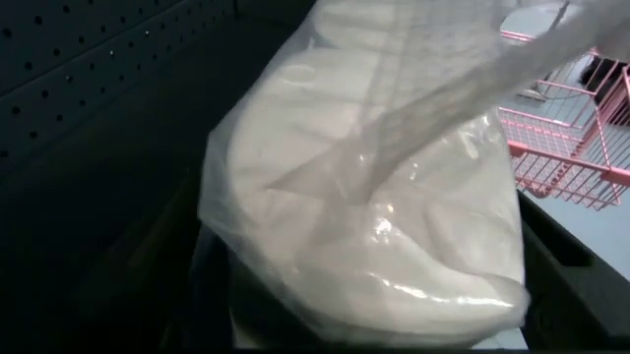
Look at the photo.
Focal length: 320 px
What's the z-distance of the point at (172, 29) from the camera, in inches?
15.3 inches

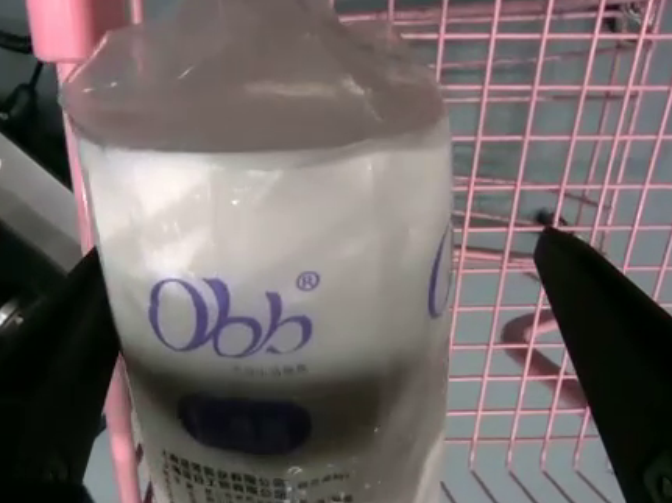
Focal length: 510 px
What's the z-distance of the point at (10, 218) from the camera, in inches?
22.8 inches

